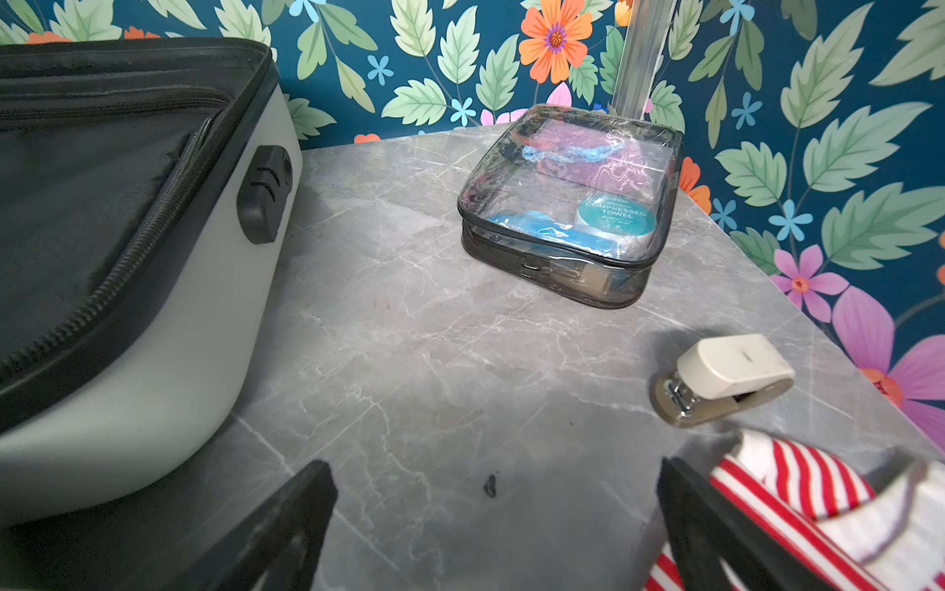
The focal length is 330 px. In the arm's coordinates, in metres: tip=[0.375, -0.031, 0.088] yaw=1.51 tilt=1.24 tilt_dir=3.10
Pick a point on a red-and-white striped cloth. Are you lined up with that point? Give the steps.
Red-and-white striped cloth: at (867, 540)
Where the gripper would land if lowered straight down: (496, 532)
Error right in the image ≈ 0.160 m
Error up in the image ≈ -0.005 m
Image right, in the arm's axes = (cos(yaw), sin(yaw)) = (cos(1.51), sin(1.51)) = (0.061, 0.998)
Image up, in the arm's axes = (-sin(yaw), cos(yaw)) = (-0.998, 0.061)
Move = error right × image right + error up × image up = 0.160 × (0.061, 0.998) + (-0.005) × (-0.998, 0.061) = (0.015, 0.159) m
Target = tip + move = (0.375, -0.031) + (0.015, 0.159) = (0.390, 0.128) m
Distance to move = √(0.015² + 0.159²) = 0.160 m
Lined up (within 0.02 m)? 0.160 ≥ 0.02, so no
